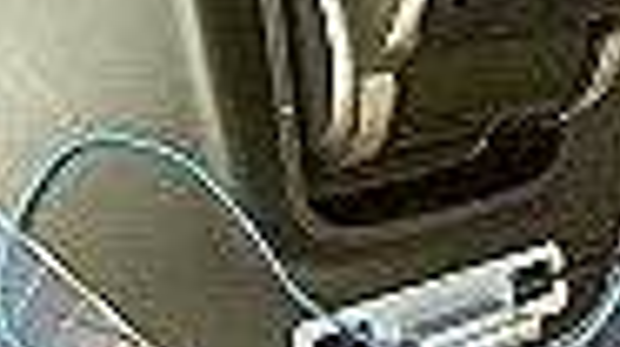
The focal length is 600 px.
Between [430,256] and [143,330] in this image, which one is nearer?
[143,330]

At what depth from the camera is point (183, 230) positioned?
1.096ft

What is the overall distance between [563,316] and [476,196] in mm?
135

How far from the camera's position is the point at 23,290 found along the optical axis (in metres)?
0.612

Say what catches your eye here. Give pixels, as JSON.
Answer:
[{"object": "blue cable", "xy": [103, 143]}]

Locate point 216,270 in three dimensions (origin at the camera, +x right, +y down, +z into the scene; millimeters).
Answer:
(-53, 56, 341)

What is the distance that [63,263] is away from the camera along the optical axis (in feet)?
1.012

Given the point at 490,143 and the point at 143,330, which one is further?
the point at 490,143

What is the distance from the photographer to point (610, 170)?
451mm

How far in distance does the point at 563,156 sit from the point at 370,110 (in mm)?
187

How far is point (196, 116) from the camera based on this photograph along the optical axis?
1.101ft

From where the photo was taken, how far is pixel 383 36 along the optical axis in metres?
0.261

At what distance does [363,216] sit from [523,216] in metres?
0.132

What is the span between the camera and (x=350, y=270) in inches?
14.64

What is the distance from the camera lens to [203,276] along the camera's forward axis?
339 mm

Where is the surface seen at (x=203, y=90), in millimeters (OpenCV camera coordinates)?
(-58, -45, 335)

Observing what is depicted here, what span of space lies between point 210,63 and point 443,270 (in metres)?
0.202

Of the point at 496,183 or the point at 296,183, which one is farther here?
the point at 496,183
